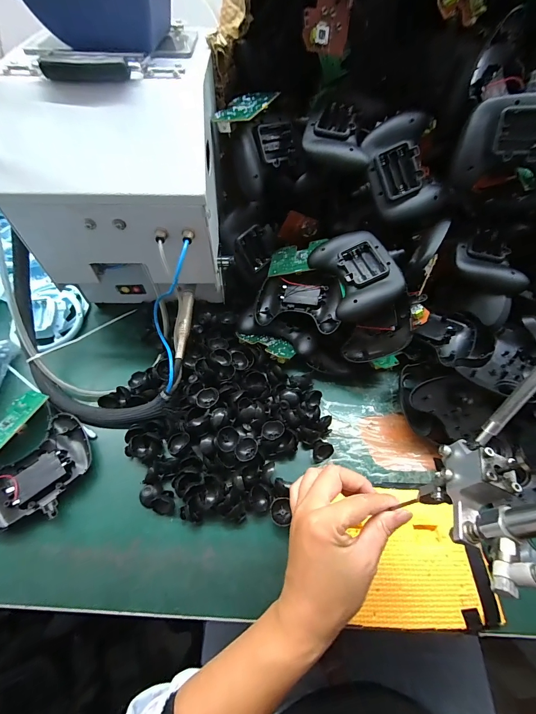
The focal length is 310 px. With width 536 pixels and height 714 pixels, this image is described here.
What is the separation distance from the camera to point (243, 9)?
13.73 inches

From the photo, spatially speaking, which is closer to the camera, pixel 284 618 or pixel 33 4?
pixel 284 618

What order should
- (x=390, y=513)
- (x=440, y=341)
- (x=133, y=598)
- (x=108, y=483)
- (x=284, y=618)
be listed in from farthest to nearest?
1. (x=440, y=341)
2. (x=108, y=483)
3. (x=133, y=598)
4. (x=390, y=513)
5. (x=284, y=618)

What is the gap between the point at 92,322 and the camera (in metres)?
0.501

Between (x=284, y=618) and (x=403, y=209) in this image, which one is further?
(x=403, y=209)

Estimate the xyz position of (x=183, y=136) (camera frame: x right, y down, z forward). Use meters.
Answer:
(-0.084, -0.219, 0.311)

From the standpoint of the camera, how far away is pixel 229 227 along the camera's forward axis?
420 millimetres

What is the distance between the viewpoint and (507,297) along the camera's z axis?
0.390 meters

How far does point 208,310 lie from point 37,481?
303mm

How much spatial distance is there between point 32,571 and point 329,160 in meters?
0.558

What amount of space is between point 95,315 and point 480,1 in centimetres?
62.3

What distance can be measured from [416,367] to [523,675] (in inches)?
27.11

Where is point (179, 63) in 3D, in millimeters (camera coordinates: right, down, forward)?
(-91, -302, 322)

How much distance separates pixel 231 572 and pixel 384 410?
0.265 metres

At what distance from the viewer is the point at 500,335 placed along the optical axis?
41.0 cm

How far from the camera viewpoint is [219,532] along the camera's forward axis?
335mm

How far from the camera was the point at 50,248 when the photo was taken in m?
0.371

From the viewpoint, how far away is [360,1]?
1.191ft

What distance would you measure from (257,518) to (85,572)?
0.177 m

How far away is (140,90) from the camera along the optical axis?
1.008 ft

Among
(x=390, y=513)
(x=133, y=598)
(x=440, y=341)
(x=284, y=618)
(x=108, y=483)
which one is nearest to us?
(x=284, y=618)

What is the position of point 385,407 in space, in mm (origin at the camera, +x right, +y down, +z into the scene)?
(159, 68, 427)

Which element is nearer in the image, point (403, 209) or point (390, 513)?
point (390, 513)
